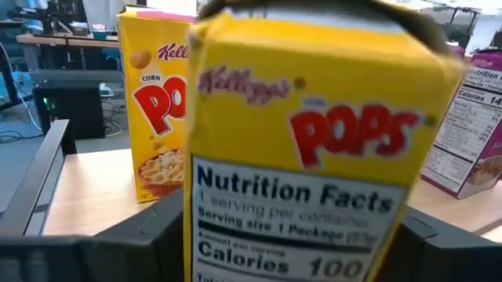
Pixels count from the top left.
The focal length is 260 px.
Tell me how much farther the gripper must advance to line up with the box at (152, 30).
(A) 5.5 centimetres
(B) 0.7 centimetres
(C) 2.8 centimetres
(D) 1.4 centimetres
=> (A) 5.5 centimetres
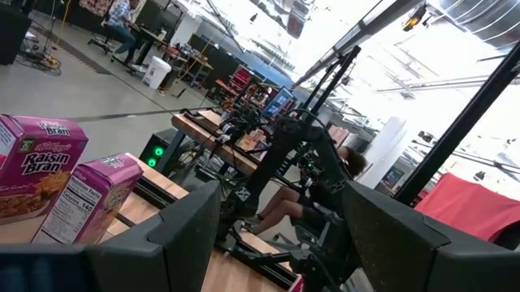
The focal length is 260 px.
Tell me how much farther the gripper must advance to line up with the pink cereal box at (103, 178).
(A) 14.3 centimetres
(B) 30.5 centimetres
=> (A) 14.3 centimetres
